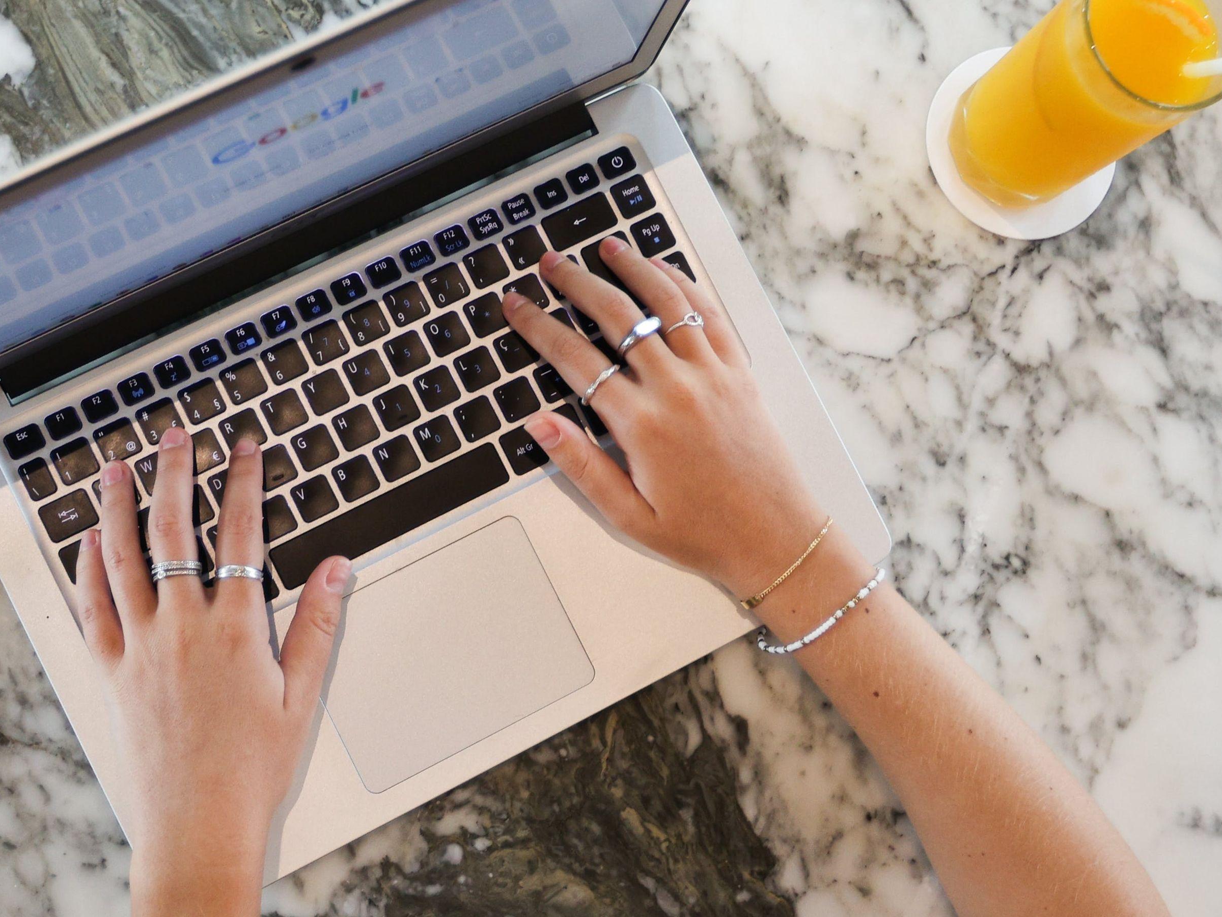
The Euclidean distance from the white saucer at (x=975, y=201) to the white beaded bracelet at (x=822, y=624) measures 21.2 cm.
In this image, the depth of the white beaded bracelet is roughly 45.8 cm.
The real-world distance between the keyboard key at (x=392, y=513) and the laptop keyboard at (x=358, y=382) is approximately 5.4 cm.
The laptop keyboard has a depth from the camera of 45.4 cm.
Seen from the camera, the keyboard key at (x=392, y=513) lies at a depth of 45.3 cm.
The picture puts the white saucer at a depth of 52.0 cm.
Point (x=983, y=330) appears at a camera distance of 52.3 cm.
